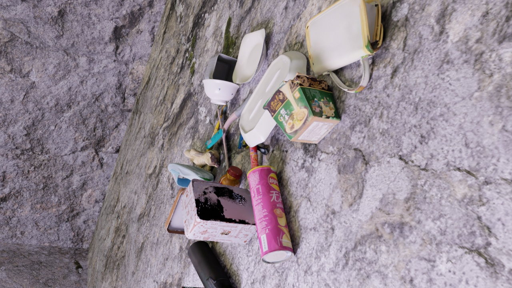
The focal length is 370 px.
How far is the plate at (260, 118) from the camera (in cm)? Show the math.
Opposite edges: (300, 52), (246, 144)
True span across the view ≈ 26.6 cm
Span in pixels = √((300 − 246)² + (144 − 52)²) = 107 px
Depth = focal length × true span ÷ span in pixels = 370 × 26.6 ÷ 107 = 92.0 cm
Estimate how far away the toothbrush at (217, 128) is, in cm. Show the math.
Opposite edges: (225, 105), (208, 150)
True span across the view ≈ 16.3 cm
Span in pixels = √((225 − 208)² + (150 − 105)²) = 48 px
Depth = focal length × true span ÷ span in pixels = 370 × 16.3 ÷ 48 = 125.6 cm
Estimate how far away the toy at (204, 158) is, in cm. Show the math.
Opposite edges: (184, 155), (219, 157)
True span across the view ≈ 11.6 cm
Span in pixels = √((219 − 184)² + (157 − 155)²) = 35 px
Depth = focal length × true span ÷ span in pixels = 370 × 11.6 ÷ 35 = 122.6 cm
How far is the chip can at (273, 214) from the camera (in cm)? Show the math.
Opposite edges: (261, 165), (278, 262)
True span across the view ≈ 21.9 cm
Span in pixels = √((278 − 261)² + (262 − 165)²) = 98 px
Depth = focal length × true span ÷ span in pixels = 370 × 21.9 ÷ 98 = 82.7 cm
